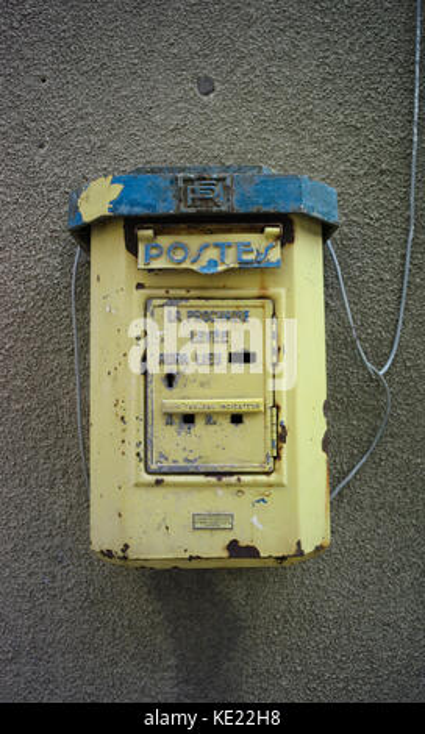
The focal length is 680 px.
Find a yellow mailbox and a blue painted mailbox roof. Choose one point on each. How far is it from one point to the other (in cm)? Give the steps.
Yellow mailbox: at (207, 366), depth ≈ 81.8 cm
Blue painted mailbox roof: at (200, 194), depth ≈ 80.6 cm
Offset across the image ≈ 20.5 cm
Depth offset = 81.8 - 80.6 = 1.2 cm
Distance = √(offset across the image² + depth offset²) = √(20.5² + 1.2²) = 20.5 cm
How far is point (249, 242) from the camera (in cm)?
81.8
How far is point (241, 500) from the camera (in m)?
0.820
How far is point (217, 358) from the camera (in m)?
0.819
